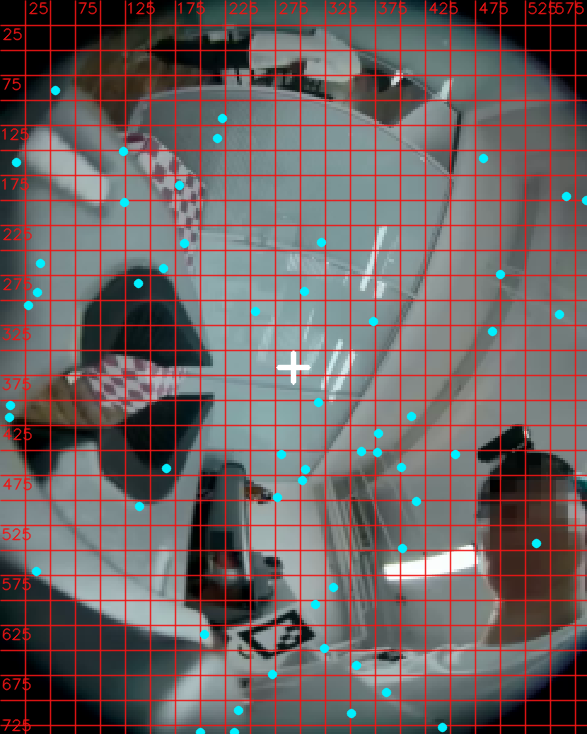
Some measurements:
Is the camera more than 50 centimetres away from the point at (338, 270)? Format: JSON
{"value": true}
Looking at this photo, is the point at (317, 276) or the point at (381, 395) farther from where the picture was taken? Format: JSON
{"value": "point at (381, 395)"}
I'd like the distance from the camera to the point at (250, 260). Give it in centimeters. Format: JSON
{"value_cm": 102.1}
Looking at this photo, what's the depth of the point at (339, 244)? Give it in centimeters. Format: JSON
{"value_cm": 100.5}
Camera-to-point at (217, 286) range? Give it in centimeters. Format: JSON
{"value_cm": 108.4}
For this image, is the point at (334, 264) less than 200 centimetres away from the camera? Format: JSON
{"value": true}
